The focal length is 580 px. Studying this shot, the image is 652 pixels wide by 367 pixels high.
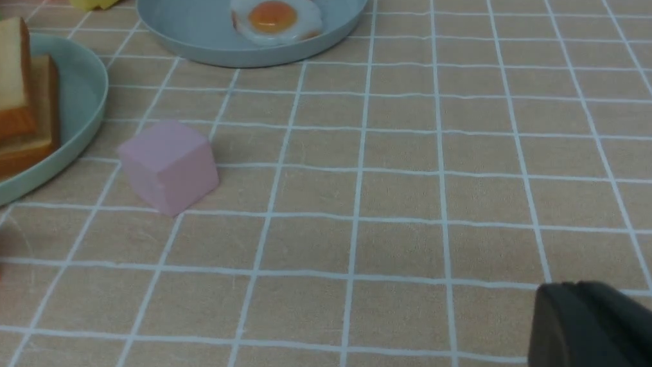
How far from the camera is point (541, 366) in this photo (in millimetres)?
103

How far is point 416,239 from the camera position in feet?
0.991

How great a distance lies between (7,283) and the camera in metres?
0.293

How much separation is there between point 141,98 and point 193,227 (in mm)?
135

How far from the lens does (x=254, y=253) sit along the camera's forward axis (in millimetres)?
300

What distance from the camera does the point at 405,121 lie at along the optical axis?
377mm

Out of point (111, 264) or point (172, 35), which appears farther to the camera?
point (172, 35)

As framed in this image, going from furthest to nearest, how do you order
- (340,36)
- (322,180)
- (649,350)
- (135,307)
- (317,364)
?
(340,36), (322,180), (135,307), (317,364), (649,350)

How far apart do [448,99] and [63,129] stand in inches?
9.89

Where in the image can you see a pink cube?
[170,166]

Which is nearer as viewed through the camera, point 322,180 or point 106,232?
point 106,232

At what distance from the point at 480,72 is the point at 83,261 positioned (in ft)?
0.938

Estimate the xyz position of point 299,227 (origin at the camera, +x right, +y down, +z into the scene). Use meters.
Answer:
(-0.014, 0.024, 0.312)

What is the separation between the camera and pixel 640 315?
0.097 m

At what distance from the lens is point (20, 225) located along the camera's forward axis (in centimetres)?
32.2

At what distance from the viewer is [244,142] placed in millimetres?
367

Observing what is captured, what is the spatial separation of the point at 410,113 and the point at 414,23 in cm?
12.3

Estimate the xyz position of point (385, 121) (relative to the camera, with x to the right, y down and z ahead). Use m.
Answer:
(0.039, -0.040, 0.378)
